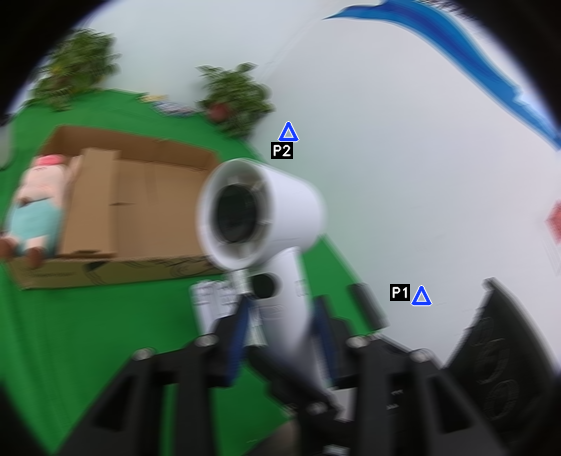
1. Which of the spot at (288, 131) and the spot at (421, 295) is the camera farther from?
The spot at (288, 131) is further.
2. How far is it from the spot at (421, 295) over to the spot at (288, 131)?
roughly 0.937 metres
